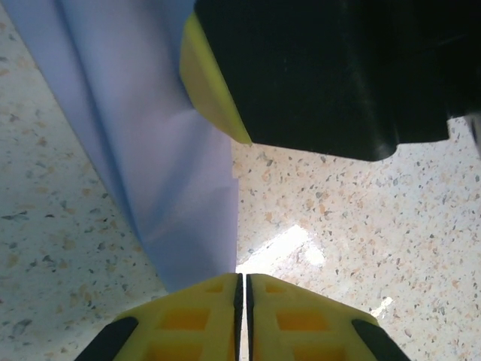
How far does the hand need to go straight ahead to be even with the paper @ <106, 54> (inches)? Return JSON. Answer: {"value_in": 1.6}
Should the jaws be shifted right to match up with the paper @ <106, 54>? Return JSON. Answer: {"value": false}
